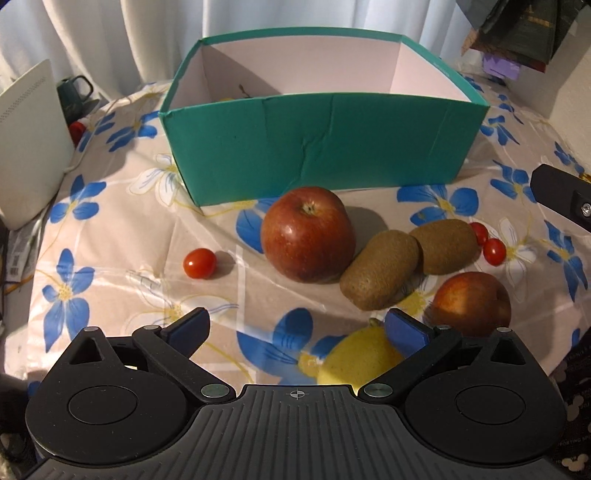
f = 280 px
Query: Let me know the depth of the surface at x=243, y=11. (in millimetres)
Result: Roughly 365 mm.
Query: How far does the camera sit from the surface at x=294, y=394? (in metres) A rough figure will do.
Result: Close to 0.06 m.
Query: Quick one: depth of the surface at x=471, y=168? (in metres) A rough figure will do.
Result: It's about 0.29 m away.
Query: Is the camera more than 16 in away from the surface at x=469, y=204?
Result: No.
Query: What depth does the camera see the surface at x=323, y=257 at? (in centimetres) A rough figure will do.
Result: 18 cm or so.
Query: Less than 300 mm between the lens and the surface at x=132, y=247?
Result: Yes.
